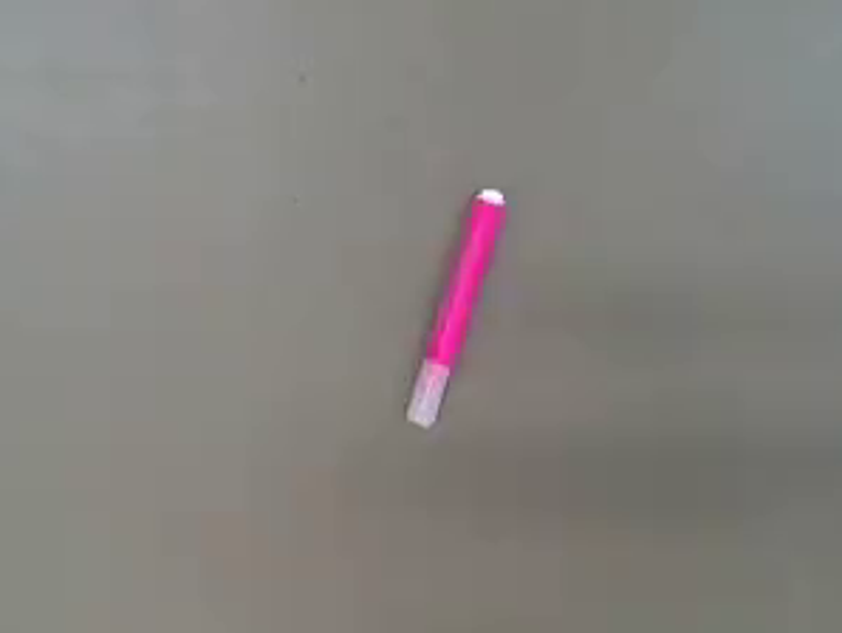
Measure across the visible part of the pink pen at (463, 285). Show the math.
True size ≈ 13.3 cm
Opposite edges: (419, 426), (493, 191)
Size in the image = √((493 − 419)² + (426 − 191)²) = 246 px
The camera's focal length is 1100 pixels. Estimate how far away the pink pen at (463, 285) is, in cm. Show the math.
Depth = focal length × true size / size in the image = 1100 × 13.3 / 246 = 59.5 cm
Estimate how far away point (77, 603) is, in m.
0.638
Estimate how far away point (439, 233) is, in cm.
59.5
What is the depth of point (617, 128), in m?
0.583
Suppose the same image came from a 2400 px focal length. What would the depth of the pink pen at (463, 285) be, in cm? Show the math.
Depth = focal length × true size / size in the image = 2400 × 13.3 / 246 = 129.8 cm
